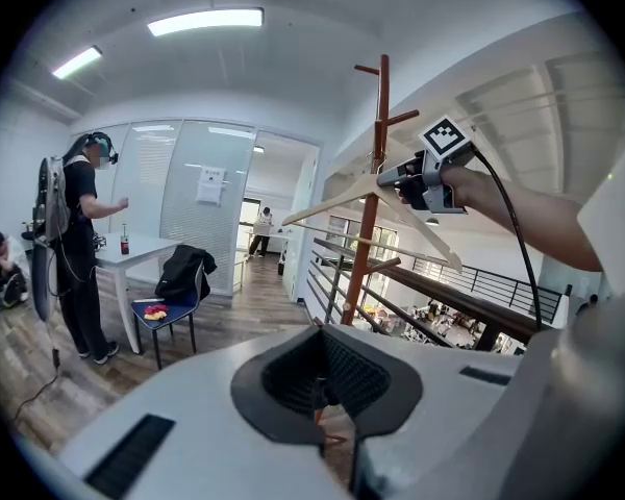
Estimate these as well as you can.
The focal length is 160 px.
- So how far away from us is the spot at pixel x=343, y=256 in this picture? Reply in plain English.
- 1.68 m from the camera.
- What's nearer the camera in this picture, the spot at pixel x=322, y=300 or the spot at pixel x=419, y=301? Reply in plain English.
- I'd say the spot at pixel x=322, y=300.
- Report the depth value at the spot at pixel x=386, y=294. Reply in plain English.
- It's about 6.77 m away.
- How much farther than the spot at pixel x=234, y=182 is the spot at pixel x=264, y=163 from the camera? Reply in plain English.
- 2.62 m, approximately.
- Estimate the camera's range to the spot at pixel x=304, y=292. Reply in plain English.
- The camera is 2.47 m from the spot at pixel x=304, y=292.
- I'm wondering how far the spot at pixel x=386, y=294 is from the spot at pixel x=419, y=301. Reply in plain English.
- That's roughly 1.59 m.
